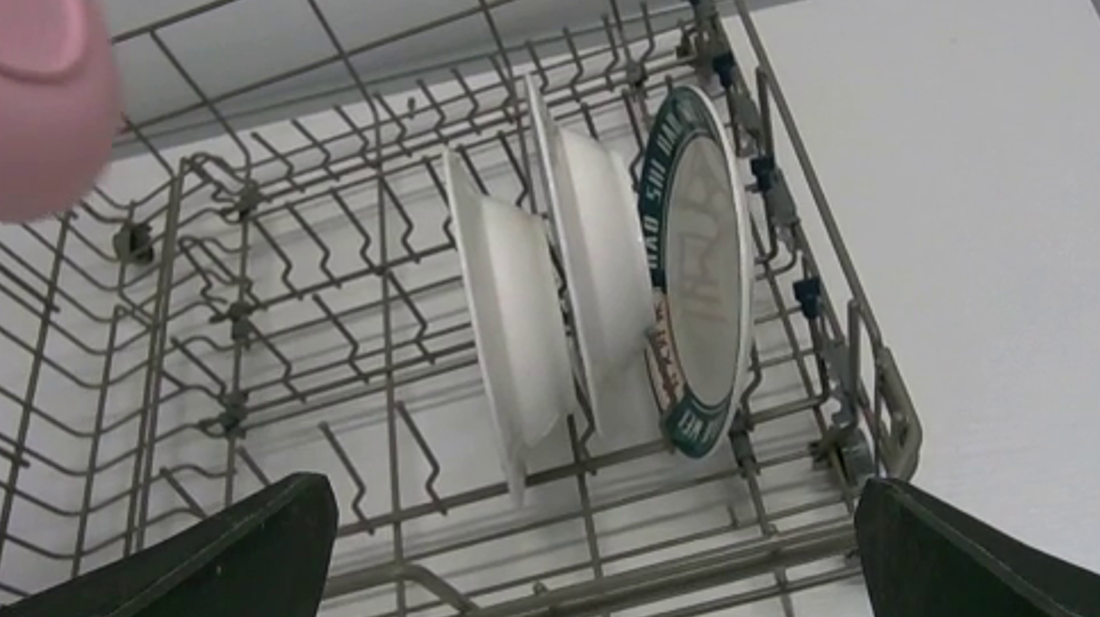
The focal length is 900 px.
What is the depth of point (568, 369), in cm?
40.1
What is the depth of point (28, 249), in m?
0.759
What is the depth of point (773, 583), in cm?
46.5
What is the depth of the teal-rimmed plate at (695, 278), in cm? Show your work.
Real size ~ 17.2 cm
Edges: (677, 88), (720, 440)
Size in the image = sqrt((720 - 677)**2 + (440 - 88)**2) = 355 px
Depth = focal length * real size / size in the image = 900 * 17.2 / 355 = 43.6 cm
